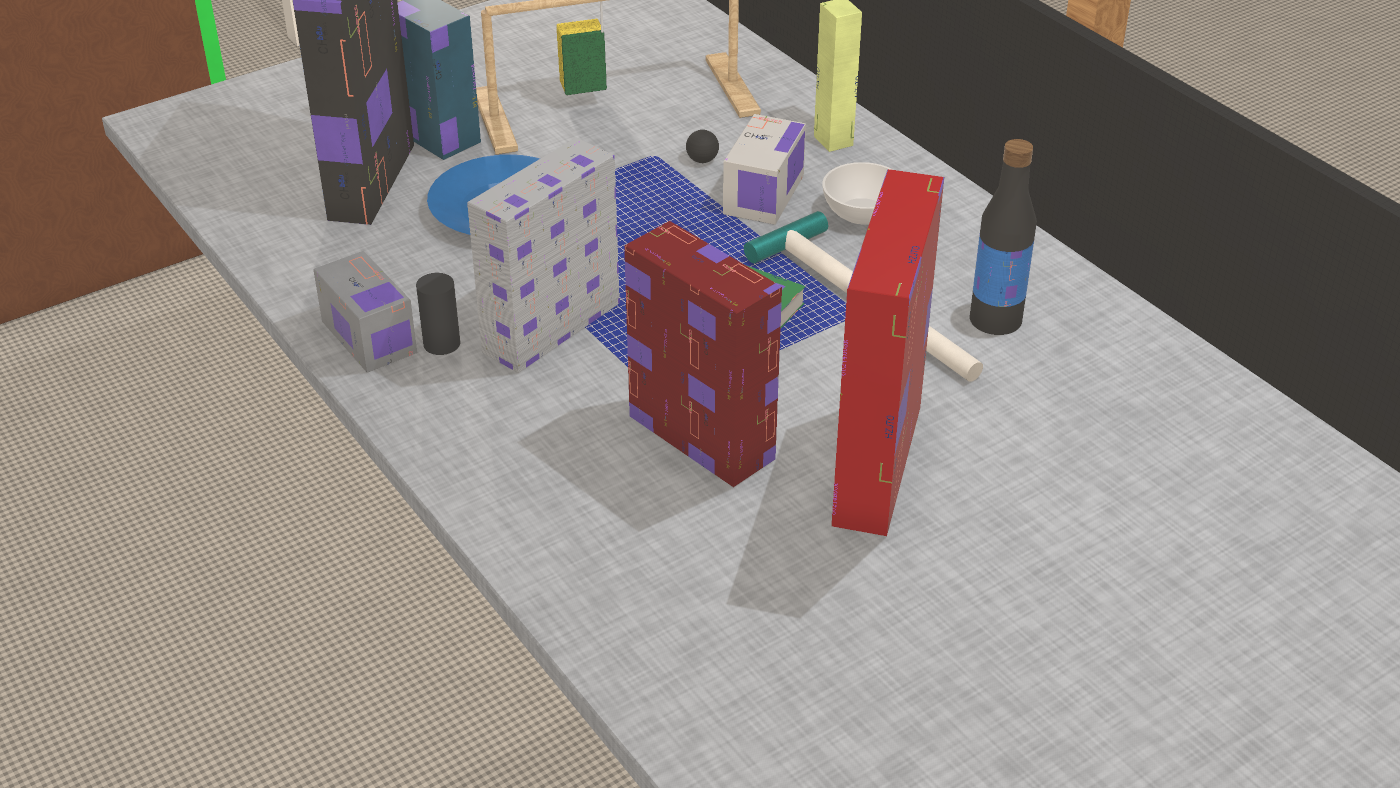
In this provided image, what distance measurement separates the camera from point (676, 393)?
1.834m

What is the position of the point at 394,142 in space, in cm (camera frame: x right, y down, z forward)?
(-38.5, -31.7, 225.9)

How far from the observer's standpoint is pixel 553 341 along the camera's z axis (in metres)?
2.006

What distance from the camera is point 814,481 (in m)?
1.845

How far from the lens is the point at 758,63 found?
8.241 feet

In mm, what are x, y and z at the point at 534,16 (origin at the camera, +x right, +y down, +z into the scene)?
(-242, -551, 2617)

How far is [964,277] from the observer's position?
212.0 centimetres

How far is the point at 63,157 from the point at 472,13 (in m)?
1.084

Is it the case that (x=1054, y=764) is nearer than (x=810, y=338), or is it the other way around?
(x=1054, y=764)

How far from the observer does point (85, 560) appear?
2.927m

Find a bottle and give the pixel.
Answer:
(1005,247)

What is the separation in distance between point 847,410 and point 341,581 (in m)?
1.426

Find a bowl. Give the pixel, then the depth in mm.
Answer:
(854,190), 2243 mm

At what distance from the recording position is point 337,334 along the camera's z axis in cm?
201.9

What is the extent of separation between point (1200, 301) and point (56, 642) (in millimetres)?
1800

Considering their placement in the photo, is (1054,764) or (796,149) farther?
(796,149)

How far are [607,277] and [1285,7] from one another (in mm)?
2943

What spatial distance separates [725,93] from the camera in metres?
2.442

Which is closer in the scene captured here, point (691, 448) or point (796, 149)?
point (691, 448)
